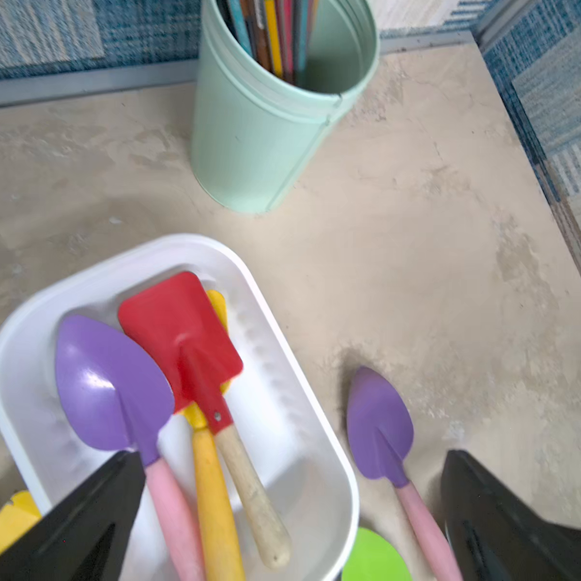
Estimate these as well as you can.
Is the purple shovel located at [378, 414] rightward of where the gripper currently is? yes
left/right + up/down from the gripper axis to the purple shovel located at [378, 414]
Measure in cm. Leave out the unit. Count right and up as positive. [8.1, -15.7]
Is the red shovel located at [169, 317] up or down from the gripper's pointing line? down
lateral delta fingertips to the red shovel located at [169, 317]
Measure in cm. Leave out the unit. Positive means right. -9.6
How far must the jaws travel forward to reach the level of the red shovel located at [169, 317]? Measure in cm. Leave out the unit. 15.0
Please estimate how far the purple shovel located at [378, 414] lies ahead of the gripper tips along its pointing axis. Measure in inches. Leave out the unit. 6.3
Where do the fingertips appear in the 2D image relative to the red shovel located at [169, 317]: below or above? below
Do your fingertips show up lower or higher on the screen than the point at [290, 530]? higher
